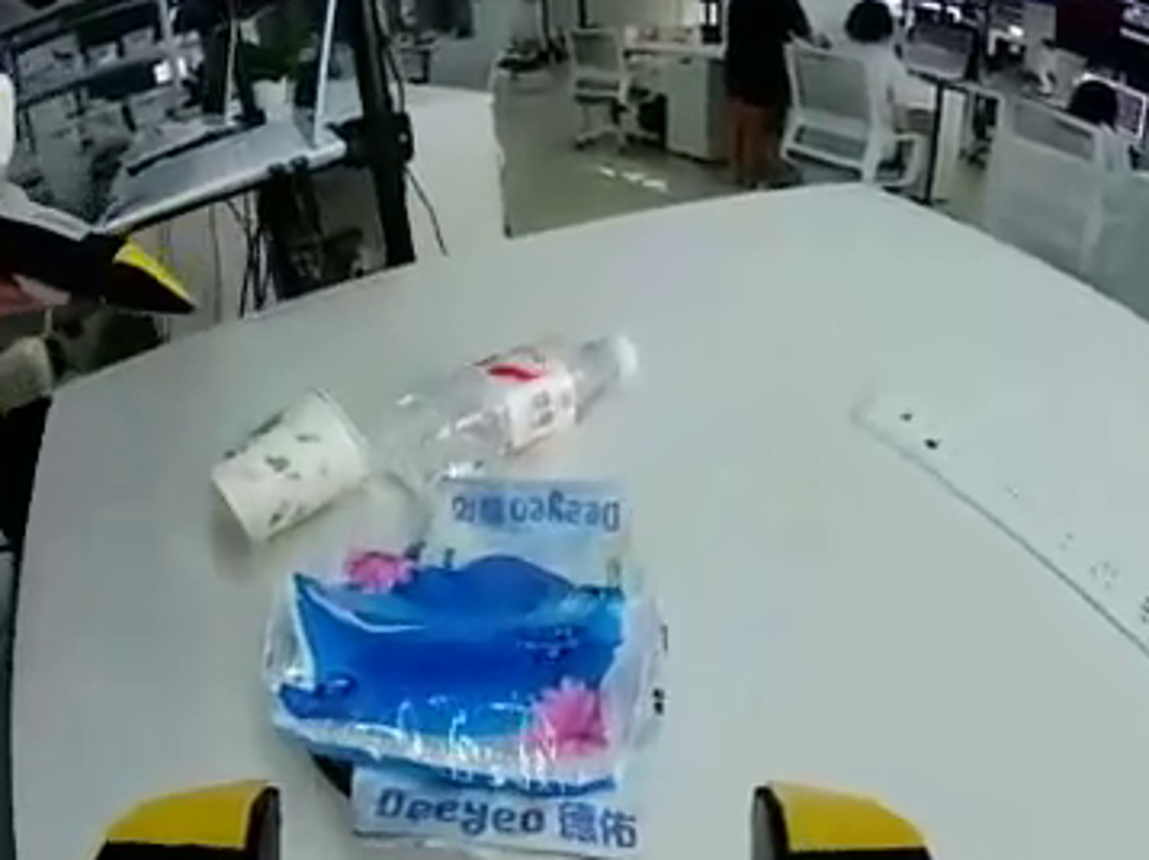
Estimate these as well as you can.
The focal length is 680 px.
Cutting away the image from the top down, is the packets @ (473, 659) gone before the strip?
no
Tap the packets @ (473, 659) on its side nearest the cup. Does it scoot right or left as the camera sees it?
right
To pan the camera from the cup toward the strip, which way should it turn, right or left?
right
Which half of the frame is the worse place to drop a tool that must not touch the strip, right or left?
right
